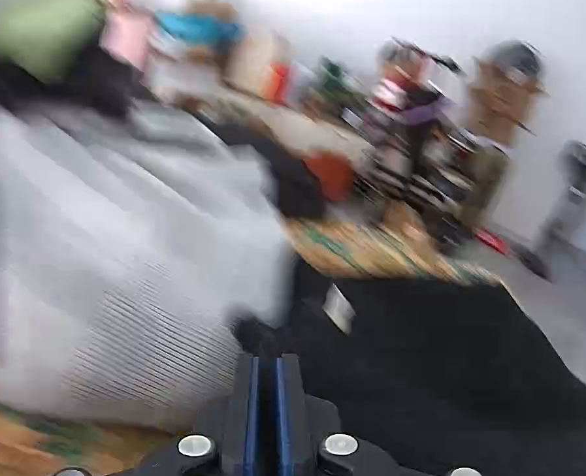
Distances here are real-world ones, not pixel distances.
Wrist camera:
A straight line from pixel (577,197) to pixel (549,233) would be 1.2 feet long.
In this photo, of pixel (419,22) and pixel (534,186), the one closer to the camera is pixel (419,22).
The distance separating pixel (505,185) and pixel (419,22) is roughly 4.1 feet.
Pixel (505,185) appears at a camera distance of 8.3 feet.
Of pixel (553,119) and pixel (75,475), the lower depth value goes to pixel (75,475).
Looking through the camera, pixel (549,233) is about 8.9 feet away.
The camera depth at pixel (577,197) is 8.3 feet.
